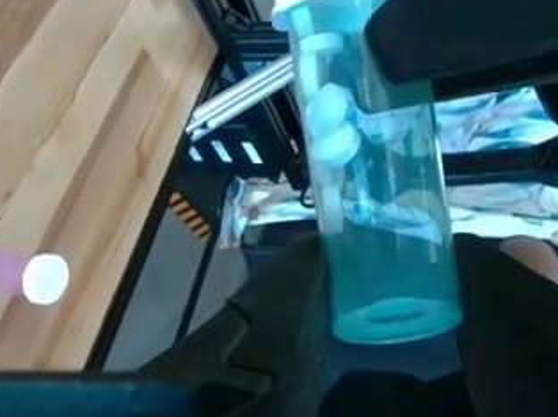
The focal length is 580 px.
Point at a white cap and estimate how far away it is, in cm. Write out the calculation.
Location: (45, 272)
Edge pixels: (45, 254), (45, 304)
Size in the image = 304 − 254 = 50 px
Physical size ≈ 2.7 cm
Depth = focal length × physical size / size in the image = 580 × 2.7 / 50 = 31.3 cm
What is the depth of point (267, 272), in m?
0.085
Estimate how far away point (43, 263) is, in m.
0.312
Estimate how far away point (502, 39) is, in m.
0.099
